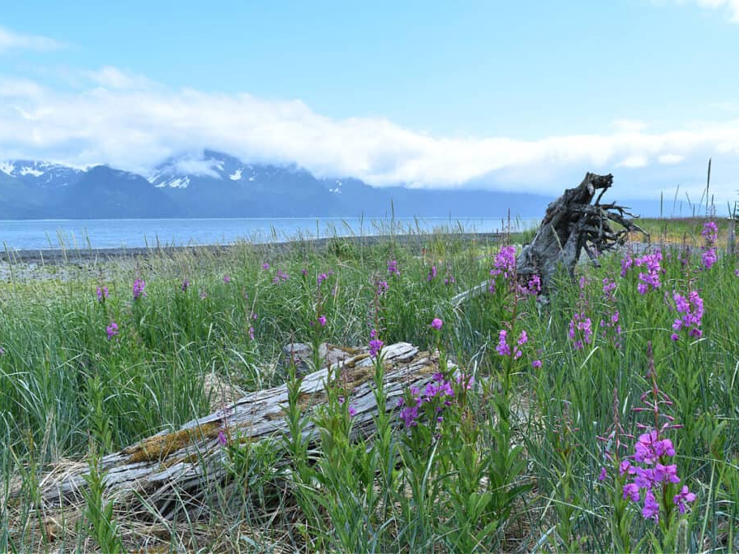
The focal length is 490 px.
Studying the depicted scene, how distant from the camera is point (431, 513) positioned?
174 centimetres

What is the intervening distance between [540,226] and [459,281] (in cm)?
111

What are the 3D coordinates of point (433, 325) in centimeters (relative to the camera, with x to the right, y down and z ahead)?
(31, 23, 235)

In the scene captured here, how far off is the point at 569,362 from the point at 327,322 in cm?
250

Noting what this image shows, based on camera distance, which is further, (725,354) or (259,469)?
(725,354)

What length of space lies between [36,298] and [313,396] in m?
4.67

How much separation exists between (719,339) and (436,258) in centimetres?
403

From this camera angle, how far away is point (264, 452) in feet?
6.73

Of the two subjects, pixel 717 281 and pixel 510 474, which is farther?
pixel 717 281

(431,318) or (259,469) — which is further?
(431,318)

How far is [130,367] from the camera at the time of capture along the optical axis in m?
3.30

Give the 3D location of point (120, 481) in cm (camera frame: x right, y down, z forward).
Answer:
(-121, 99, 238)

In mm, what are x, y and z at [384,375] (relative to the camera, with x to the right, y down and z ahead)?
(84, 541, 2680)

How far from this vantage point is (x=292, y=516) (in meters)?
2.20

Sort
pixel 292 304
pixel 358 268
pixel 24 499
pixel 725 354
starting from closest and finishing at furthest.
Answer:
1. pixel 24 499
2. pixel 725 354
3. pixel 292 304
4. pixel 358 268

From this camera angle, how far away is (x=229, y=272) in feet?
23.7

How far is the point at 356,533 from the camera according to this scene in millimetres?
1547

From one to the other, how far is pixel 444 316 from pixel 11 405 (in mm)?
3295

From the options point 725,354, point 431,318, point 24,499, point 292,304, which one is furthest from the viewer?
point 292,304

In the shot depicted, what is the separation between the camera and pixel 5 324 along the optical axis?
14.6 ft

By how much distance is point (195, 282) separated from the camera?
19.8 feet

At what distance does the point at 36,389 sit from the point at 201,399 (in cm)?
117

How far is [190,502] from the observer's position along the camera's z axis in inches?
89.2
